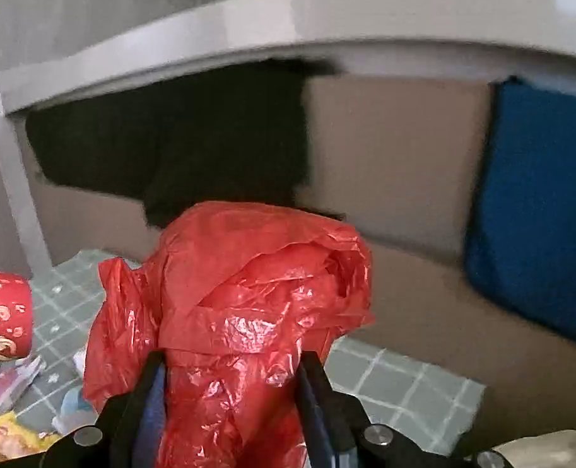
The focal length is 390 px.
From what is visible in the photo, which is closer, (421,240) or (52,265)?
(421,240)

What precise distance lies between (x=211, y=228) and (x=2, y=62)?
0.941m

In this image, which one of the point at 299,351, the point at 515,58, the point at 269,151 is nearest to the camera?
the point at 299,351

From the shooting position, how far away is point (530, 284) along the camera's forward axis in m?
0.273

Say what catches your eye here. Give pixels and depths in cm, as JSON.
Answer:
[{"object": "green checked table", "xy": [392, 388], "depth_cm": 33.4}, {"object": "crumpled red plastic bag", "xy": [235, 338], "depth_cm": 9.7}, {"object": "yellow wrapper", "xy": [7, 442], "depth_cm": 23.7}]

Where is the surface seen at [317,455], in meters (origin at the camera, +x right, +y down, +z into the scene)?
(0.008, 0.051, 0.080)

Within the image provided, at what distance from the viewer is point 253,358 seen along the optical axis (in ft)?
0.322

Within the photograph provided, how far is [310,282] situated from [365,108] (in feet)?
0.801

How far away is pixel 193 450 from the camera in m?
0.095

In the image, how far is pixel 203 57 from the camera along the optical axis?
1.219 ft

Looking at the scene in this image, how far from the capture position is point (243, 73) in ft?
1.192

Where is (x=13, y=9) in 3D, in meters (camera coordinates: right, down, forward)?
(-0.634, -0.571, 0.651)

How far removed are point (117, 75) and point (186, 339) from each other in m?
0.451

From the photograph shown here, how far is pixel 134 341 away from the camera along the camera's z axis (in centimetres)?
11.8

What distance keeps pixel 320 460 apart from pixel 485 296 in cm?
28.0

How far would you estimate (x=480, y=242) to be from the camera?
28.7cm

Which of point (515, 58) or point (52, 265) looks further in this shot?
point (52, 265)

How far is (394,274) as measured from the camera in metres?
0.357
